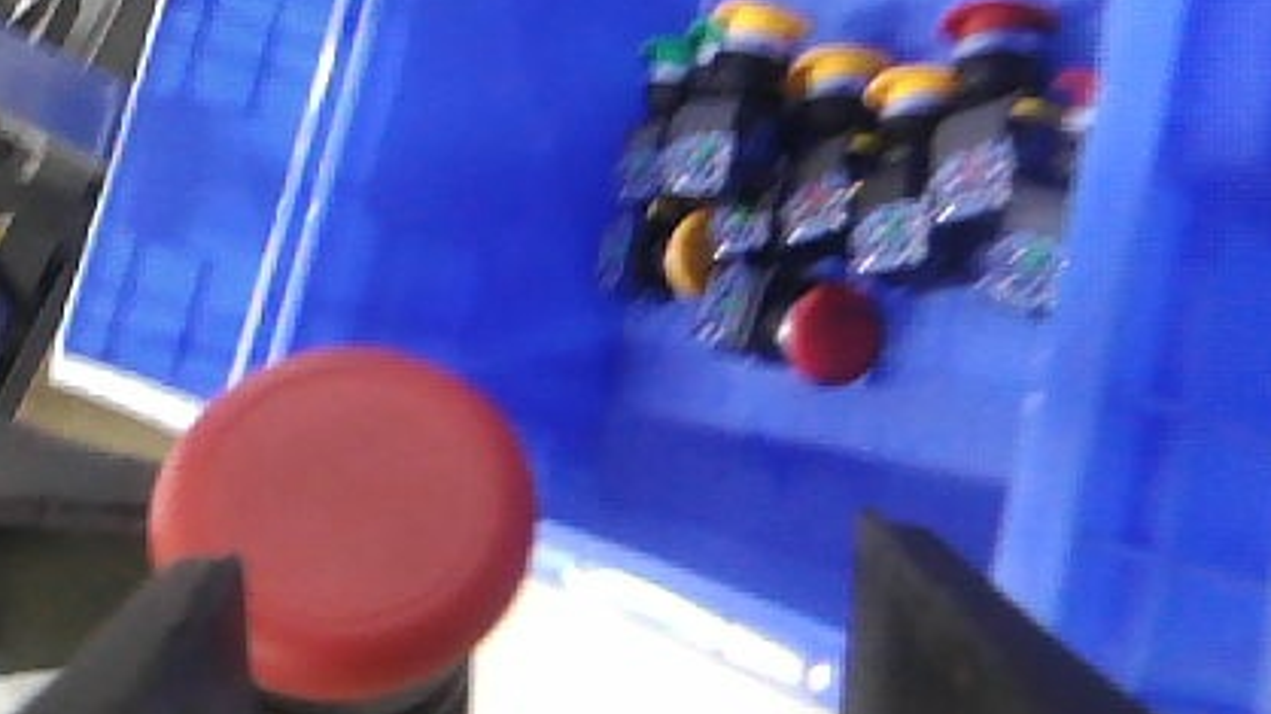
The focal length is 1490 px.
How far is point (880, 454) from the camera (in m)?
0.51
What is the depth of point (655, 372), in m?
0.67
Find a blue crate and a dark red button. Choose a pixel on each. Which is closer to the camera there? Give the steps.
Blue crate: at (193, 238), depth ≈ 107.0 cm
Dark red button: at (366, 481), depth ≈ 13.6 cm
Comparison: 13.6 < 107.0
Closer to the camera: dark red button
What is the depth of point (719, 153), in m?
0.56
